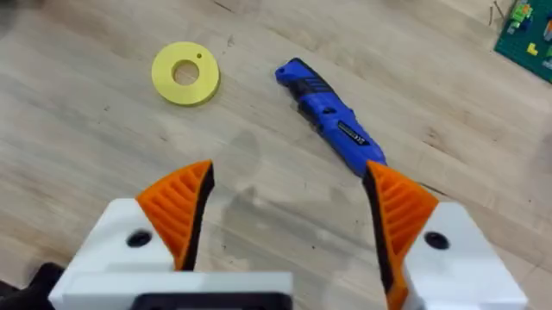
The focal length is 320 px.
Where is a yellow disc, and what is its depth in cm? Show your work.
Location: (186, 73)
Opposite edges: (152, 73), (219, 73)
Span in the image = 219 - 152 = 67 px
Actual span ≈ 8.9 cm
Distance = focal length · actual span / span in the image = 320 · 8.9 / 67 = 42.5 cm
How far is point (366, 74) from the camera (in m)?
0.480
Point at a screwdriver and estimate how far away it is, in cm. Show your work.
Location: (330, 116)
Opposite edges: (316, 129), (345, 104)
Span in the image = √((345 - 316)² + (129 - 104)²) = 38 px
Actual span ≈ 5.1 cm
Distance = focal length · actual span / span in the image = 320 · 5.1 / 38 = 42.9 cm
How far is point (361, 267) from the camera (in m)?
0.442
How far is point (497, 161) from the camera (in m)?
0.488
